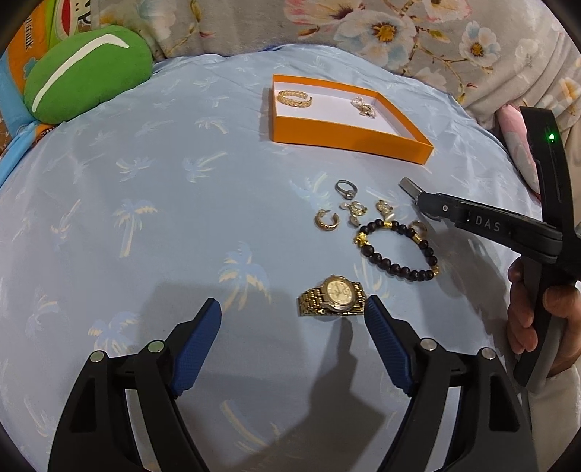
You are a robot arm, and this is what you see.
Query: Is it point <244, 409> or point <400, 360> that's closer to the camera?
Result: Point <400, 360> is closest.
Query: Point <446, 291> and point <311, 372>: which one is nearer to the camera?
Result: Point <311, 372> is in front.
Query: Depth ordering question: point <199, 239> in front of point <353, 46> relative to the camera? Yes or no?
Result: Yes
Query: At what distance from the camera does point <318, 377> appear? (Unit: m)
Result: It's roughly 0.106 m from the lens.
Query: Please give distance of point <446, 291> from point <318, 377>. (Unit: m)
Result: About 0.122 m.
